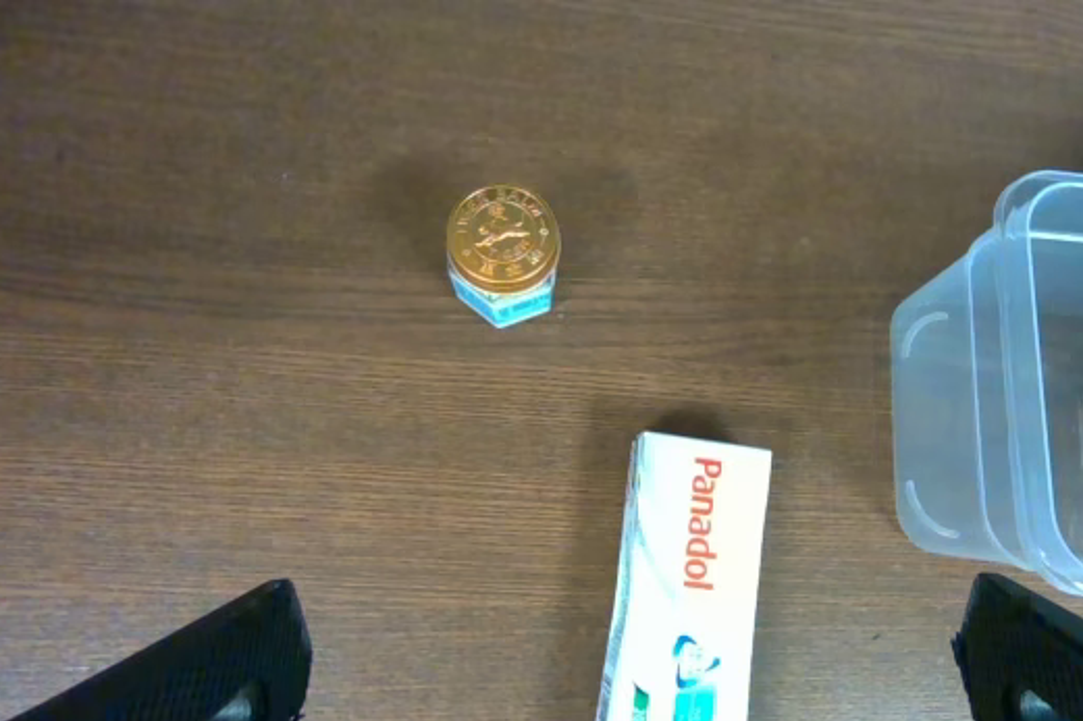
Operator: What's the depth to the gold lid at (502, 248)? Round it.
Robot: Approximately 24 centimeters.
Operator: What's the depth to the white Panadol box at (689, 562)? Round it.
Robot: Approximately 24 centimeters.
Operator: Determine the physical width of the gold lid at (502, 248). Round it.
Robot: Around 4 centimeters, I'd say.
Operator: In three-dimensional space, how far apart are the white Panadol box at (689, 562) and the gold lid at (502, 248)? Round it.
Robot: It comes to 13 centimeters.
